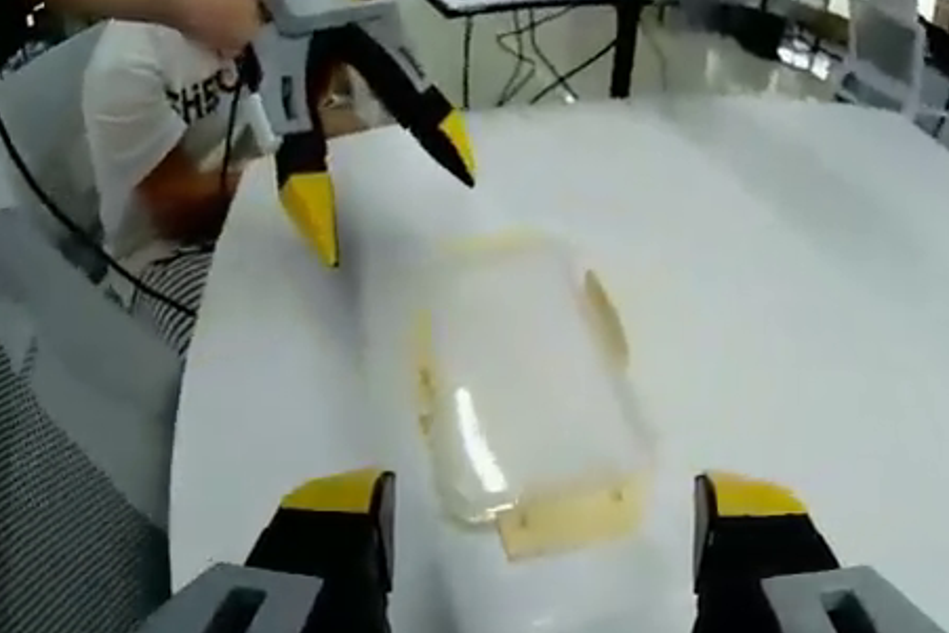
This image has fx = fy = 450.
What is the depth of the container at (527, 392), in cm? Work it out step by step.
Physical span ≈ 11.6 cm
Opposite edges: (420, 420), (628, 366)
Span in the image = √((628 - 420)² + (420 - 366)²) = 215 px
Depth = focal length · physical span / span in the image = 450 · 11.6 / 215 = 24.3 cm
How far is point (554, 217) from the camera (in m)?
0.34
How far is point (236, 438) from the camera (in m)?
0.20
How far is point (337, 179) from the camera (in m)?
0.38
